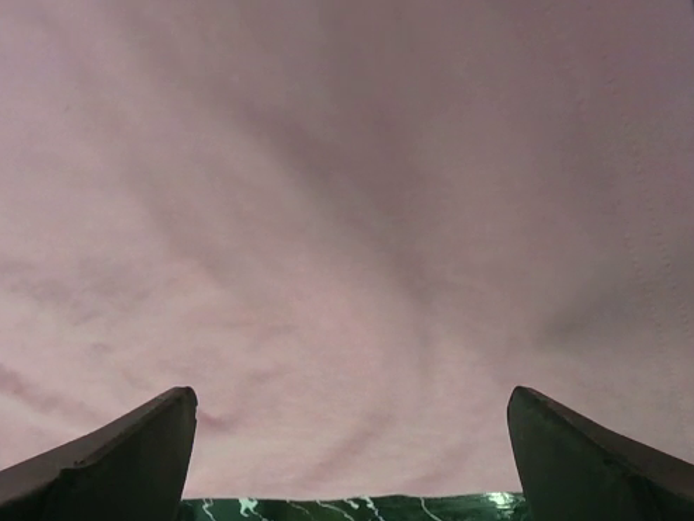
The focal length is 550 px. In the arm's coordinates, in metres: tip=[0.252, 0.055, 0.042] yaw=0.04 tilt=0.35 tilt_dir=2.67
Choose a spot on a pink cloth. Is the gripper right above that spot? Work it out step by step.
Pink cloth: pixel (356, 211)
Going straight down, the gripper lands at: (383, 325)
Gap right in the image: about -0.007 m
Gap up in the image: about 0.039 m
Image right, in the arm's axes = (cos(yaw), sin(yaw)) = (cos(0.04), sin(0.04)) = (0.999, 0.040)
Image up, in the arm's axes = (-sin(yaw), cos(yaw)) = (-0.040, 0.999)
Move = gap right * image right + gap up * image up = -0.007 * (0.999, 0.040) + 0.039 * (-0.040, 0.999) = (-0.009, 0.039) m
Target = tip + move = (0.252, 0.055) + (-0.009, 0.039) = (0.243, 0.094) m
Length of the move = sqrt((-0.009)^2 + 0.039^2) = 0.040 m
Lined up (within 0.02 m)? 0.040 >= 0.02, so no
